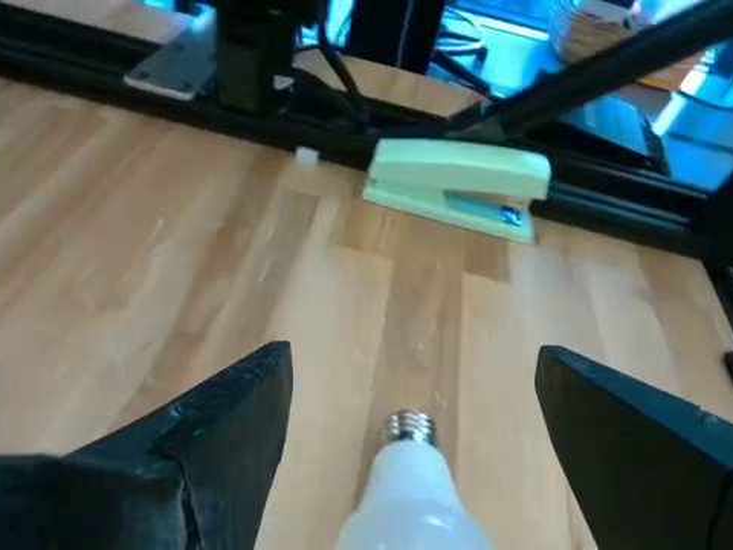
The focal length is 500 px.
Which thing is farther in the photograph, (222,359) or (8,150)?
(8,150)

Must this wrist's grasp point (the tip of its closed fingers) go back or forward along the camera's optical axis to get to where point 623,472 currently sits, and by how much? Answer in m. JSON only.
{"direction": "back", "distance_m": 0.038}

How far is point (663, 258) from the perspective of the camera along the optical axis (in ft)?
1.222

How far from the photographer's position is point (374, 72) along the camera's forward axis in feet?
1.553

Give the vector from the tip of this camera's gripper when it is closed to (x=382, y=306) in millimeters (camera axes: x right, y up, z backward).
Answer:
(1, 2, -174)

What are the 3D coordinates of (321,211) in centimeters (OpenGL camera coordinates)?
(-3.0, 4.2, -32.9)

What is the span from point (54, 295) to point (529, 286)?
274mm

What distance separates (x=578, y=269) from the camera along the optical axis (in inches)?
13.49

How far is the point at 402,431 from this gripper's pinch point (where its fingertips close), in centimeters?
12.2

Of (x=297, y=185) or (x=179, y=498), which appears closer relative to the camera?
(x=179, y=498)

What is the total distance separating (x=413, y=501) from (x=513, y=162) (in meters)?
0.233

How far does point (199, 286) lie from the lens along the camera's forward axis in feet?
0.873

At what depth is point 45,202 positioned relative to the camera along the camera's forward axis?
286mm

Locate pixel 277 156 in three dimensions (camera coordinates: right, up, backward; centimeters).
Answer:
(-6.6, 8.7, -36.1)

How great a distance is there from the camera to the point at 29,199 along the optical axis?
0.936 ft

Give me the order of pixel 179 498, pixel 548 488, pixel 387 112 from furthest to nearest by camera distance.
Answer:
pixel 387 112, pixel 548 488, pixel 179 498

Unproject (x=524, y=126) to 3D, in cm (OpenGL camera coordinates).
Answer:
(10.4, 9.9, -33.0)

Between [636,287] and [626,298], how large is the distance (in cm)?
1.7

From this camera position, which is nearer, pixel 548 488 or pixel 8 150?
pixel 548 488

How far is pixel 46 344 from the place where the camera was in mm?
225

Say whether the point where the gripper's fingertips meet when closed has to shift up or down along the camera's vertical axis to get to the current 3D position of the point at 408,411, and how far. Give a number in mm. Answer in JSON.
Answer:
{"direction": "down", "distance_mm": 44}

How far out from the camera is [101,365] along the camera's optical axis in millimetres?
224

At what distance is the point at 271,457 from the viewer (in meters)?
0.092

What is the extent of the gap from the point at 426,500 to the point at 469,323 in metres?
0.138

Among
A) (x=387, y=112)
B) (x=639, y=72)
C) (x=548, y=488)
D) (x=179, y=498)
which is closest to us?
(x=179, y=498)

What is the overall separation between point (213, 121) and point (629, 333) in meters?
0.318

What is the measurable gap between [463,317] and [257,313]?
118 millimetres
